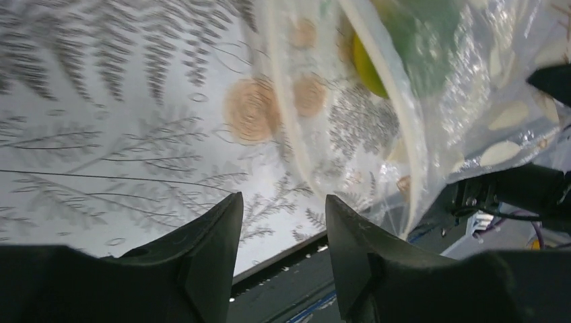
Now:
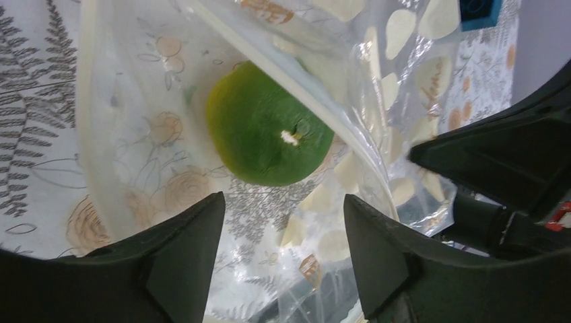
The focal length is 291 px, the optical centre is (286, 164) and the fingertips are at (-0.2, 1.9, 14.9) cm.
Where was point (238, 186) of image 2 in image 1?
[345, 101]
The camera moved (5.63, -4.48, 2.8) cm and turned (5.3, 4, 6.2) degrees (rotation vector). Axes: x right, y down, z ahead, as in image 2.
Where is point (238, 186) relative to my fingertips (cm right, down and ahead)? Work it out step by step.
Match in image 1: (345, 101)
Lens distortion: small
With the camera's turn undone = (345, 101) rotated by (-5.3, -4, -6.2) degrees = (318, 124)
Parallax in x = 318 - 238 = 80 px
Pixels from centre = 318 - 286 = 32 px
Depth = (focal length * move right - pixels from centre * move ahead) / parallax = (291 * 5.63 - 32 * 2.8) / 80 = (1638.33 - 89.6) / 80 = 1548.73 / 80 = 19.4 cm
Right of the camera = (x - centre x) * depth / focal length = (238 - 286) * 19.4 / 291 = -3.2 cm
Down from the camera = (y - centre y) * depth / focal length = (186 - 164) * 19.4 / 291 = 1.5 cm
From the fingertips = (right, down, depth) - fingertips = (-3.2, 1.5, 19.4) - (-0.2, 1.9, 14.9) = (-3.0, -0.4, 4.5) cm
Between the fingers? no
